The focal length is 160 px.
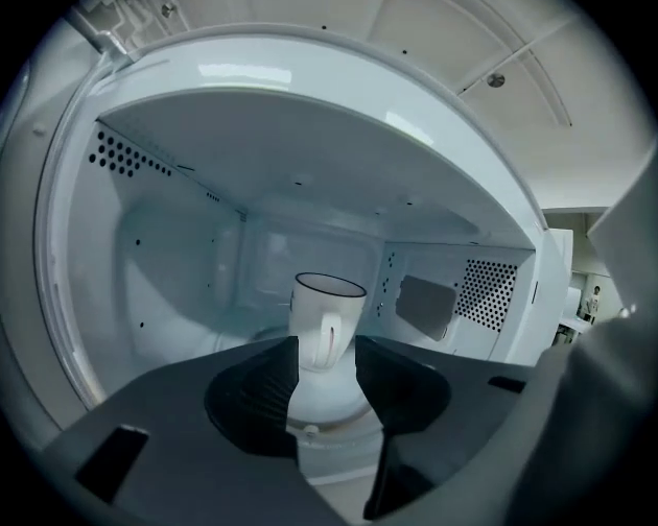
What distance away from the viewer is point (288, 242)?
0.282 metres

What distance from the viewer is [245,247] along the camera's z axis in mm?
264

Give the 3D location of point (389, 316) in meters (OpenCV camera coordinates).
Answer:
(0.114, 0.103, 0.281)

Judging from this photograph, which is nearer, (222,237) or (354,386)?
(354,386)

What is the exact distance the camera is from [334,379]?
145mm

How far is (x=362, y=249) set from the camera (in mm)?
319

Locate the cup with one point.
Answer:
(328, 315)

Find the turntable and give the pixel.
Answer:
(322, 424)

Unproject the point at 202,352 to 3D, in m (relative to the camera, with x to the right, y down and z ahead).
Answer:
(-0.139, 0.099, 0.132)

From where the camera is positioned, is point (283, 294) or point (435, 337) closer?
point (435, 337)

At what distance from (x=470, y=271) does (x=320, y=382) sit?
201mm

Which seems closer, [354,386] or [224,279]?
[354,386]

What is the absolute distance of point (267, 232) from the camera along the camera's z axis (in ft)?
0.888

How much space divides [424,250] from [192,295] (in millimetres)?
323

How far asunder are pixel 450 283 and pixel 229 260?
32.5 centimetres

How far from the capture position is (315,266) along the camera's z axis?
0.986ft

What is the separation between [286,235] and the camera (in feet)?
0.917

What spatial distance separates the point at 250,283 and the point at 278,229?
113 mm

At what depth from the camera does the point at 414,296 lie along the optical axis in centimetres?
22.8
